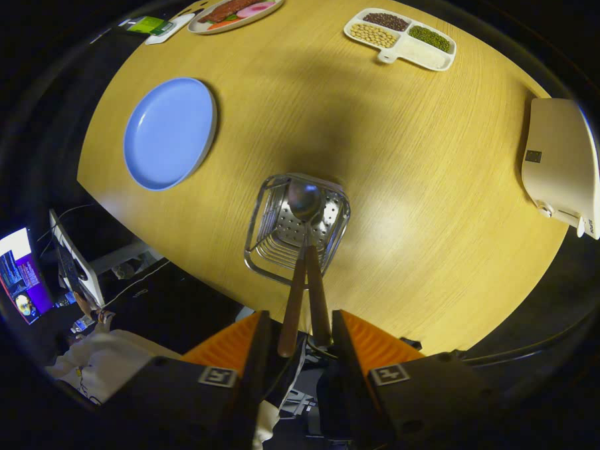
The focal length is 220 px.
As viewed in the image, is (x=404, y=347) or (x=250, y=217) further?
(x=250, y=217)

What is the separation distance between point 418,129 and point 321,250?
213 mm

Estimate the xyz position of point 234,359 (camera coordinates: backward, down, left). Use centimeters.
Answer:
(-7.7, 6.8, 3.0)

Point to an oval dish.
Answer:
(236, 11)

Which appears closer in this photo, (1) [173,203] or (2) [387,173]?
(2) [387,173]

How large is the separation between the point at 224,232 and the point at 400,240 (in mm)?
243

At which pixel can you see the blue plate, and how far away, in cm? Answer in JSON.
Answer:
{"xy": [169, 133], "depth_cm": 27.4}

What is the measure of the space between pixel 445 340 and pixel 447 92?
18.05 inches

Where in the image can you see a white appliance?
(563, 162)

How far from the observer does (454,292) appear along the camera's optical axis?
0.826 feet

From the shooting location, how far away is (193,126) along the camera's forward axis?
0.263m

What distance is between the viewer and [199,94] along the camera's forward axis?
0.798 ft

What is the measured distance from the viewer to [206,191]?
0.962 feet

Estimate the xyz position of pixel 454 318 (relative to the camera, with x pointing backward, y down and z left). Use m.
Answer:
(-0.261, 0.174, -0.257)

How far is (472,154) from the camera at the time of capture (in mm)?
200

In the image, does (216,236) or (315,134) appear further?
(216,236)

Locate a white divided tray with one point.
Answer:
[400, 38]

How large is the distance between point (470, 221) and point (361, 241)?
157 millimetres

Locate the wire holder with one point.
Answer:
(297, 228)

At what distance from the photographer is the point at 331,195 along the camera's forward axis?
242mm

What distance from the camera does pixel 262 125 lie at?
0.251m

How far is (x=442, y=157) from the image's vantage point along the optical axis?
0.699 feet
